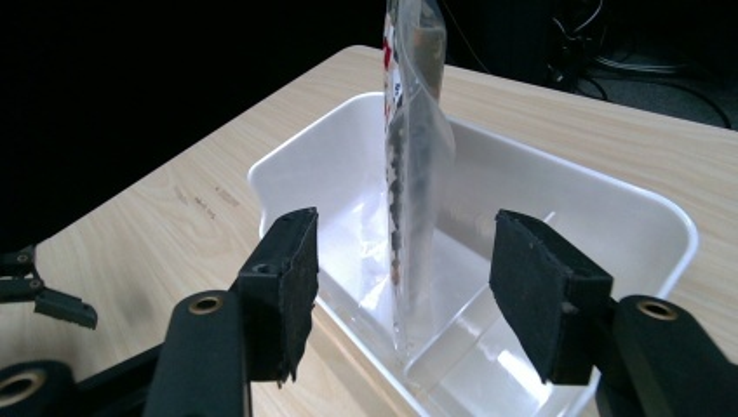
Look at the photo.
Q: In this picture, how far from the camera is the tray at pixel (608, 200)? Tell me briefly.
A: 0.192m.
Q: Depth estimate for point (347, 157), please. Tell me briefly.
A: 0.321m or so.
Q: If you stretched a string from point (347, 157) straight to the tray at pixel (608, 200), how long would it be? Tell me briefly.
A: It comes to 0.195m.
Q: depth of point (623, 84)
Tell me briefly.
A: About 1.412m from the camera.
Q: Which one is closer up, point (232, 204) or point (444, 258)? Tell me briefly.
A: Point (444, 258) is closer to the camera.
